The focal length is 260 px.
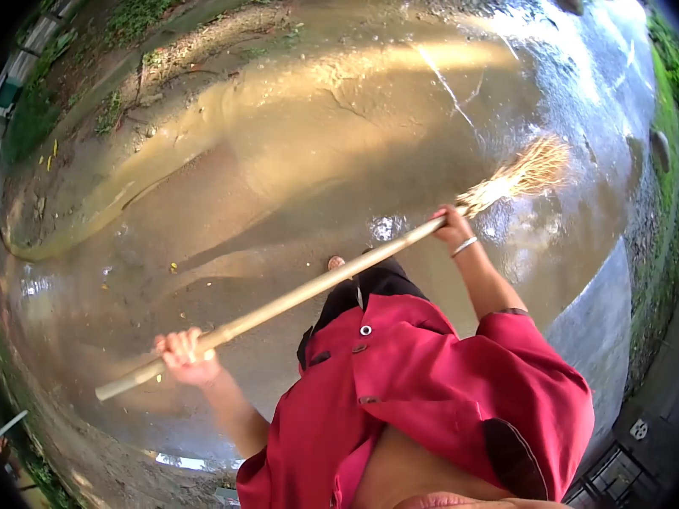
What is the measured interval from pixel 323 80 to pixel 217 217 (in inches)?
37.30

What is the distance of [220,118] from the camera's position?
1.239 metres

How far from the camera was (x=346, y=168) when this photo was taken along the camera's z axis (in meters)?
1.265

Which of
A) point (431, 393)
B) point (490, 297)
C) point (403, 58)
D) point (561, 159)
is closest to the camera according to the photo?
point (431, 393)

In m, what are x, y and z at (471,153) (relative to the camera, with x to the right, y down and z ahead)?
(0.753, -0.580, 1.283)

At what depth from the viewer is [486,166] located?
1310mm

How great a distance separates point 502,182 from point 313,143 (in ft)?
2.990

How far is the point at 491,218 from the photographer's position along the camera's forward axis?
4.393 ft

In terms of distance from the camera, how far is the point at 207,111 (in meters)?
1.228

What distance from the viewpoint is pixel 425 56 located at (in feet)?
4.050

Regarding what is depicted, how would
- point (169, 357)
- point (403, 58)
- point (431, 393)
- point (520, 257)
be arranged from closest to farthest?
point (431, 393) < point (169, 357) < point (403, 58) < point (520, 257)

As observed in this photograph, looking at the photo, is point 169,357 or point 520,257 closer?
point 169,357

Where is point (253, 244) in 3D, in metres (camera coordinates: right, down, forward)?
(-0.447, -0.050, 1.304)

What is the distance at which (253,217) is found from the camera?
128.0 centimetres

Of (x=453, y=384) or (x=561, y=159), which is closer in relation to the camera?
(x=453, y=384)

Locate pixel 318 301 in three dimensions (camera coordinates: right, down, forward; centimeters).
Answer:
(-10.9, 24.6, 135.3)

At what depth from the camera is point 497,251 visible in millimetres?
1364

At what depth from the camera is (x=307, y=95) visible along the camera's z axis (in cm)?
122.9

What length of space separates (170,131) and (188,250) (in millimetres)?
759

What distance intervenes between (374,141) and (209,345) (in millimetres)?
1229

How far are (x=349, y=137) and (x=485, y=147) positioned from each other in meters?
0.820

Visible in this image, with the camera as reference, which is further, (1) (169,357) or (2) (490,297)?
(2) (490,297)

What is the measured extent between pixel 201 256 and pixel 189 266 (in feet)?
0.345
